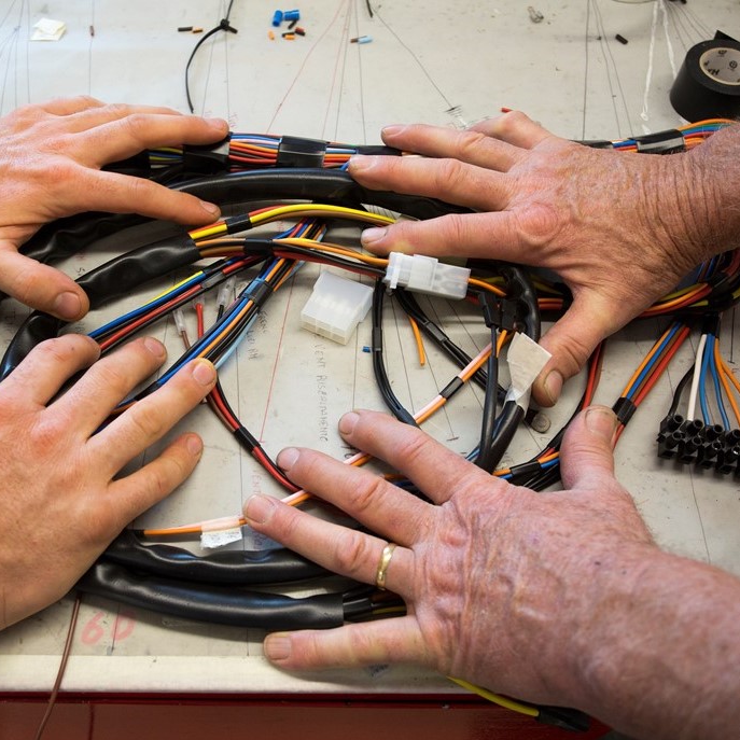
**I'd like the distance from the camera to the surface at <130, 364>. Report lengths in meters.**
around 0.438 m

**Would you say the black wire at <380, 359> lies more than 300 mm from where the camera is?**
yep

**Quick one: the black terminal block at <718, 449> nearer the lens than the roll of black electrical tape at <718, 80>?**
yep

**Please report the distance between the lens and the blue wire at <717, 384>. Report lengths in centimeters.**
around 47.7 cm

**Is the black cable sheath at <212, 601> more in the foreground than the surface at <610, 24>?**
yep

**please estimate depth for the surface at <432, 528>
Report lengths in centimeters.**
around 40.0 cm

